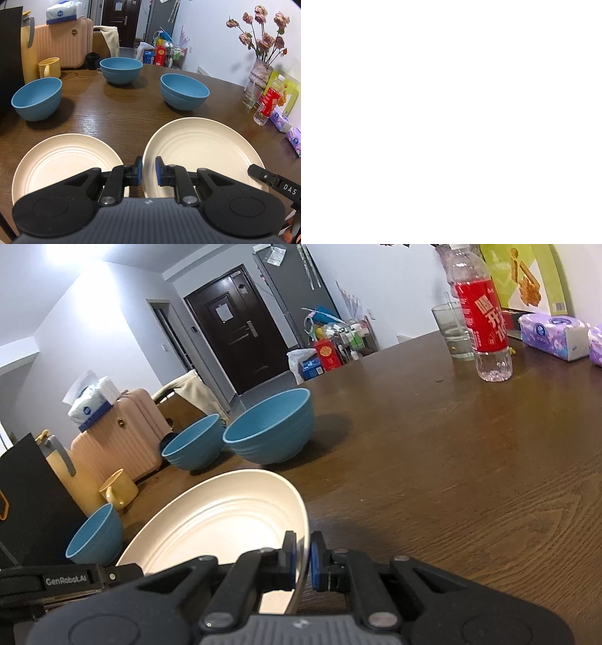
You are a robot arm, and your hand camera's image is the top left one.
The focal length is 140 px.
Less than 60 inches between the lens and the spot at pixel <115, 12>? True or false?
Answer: false
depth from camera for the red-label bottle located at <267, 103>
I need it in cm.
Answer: Somewhere near 39.6 centimetres.
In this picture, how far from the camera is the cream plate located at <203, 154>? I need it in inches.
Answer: 7.9 inches, roughly.
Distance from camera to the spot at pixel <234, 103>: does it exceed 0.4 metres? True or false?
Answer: true
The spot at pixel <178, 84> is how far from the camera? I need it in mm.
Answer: About 453 millimetres from the camera.
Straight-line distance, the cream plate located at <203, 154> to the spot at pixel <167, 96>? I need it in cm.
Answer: It's about 21.5 centimetres.
